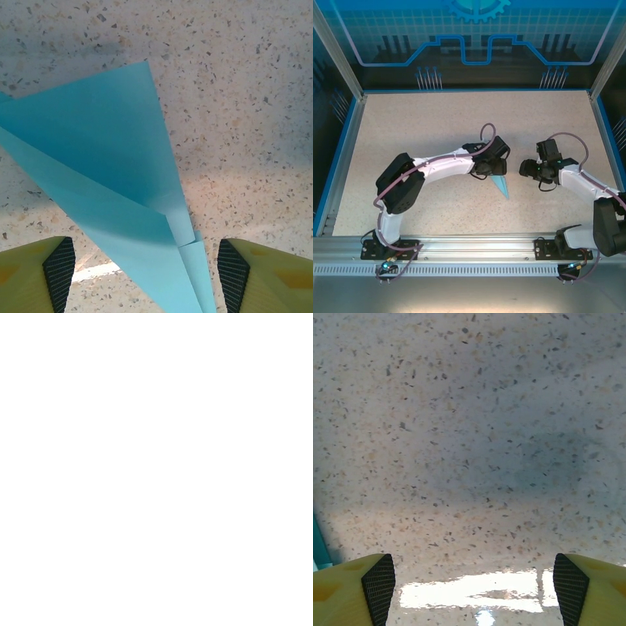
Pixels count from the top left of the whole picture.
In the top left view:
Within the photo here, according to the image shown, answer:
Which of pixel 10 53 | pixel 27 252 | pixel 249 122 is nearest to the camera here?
pixel 27 252

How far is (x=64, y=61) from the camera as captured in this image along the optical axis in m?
0.129

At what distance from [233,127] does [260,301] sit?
11.5cm

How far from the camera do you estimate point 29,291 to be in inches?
2.37

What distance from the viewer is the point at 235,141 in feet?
0.533

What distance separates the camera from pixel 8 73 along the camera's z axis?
12.1 centimetres

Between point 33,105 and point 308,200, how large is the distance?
18.8 centimetres

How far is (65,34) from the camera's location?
0.128 metres

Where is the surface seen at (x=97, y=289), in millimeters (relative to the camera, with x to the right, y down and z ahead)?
(-34, 76, 142)

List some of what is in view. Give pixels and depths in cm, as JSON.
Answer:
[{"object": "paper plane", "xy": [110, 176], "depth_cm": 13.6}]

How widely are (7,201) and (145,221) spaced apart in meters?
0.071

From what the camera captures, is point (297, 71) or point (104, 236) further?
point (297, 71)

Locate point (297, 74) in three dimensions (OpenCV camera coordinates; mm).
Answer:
(94, -55, 173)

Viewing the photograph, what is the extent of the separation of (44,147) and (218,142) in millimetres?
100

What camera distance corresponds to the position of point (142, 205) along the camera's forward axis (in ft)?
0.464

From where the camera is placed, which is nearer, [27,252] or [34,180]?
[27,252]

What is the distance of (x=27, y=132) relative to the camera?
121mm

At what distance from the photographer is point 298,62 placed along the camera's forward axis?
0.567 feet
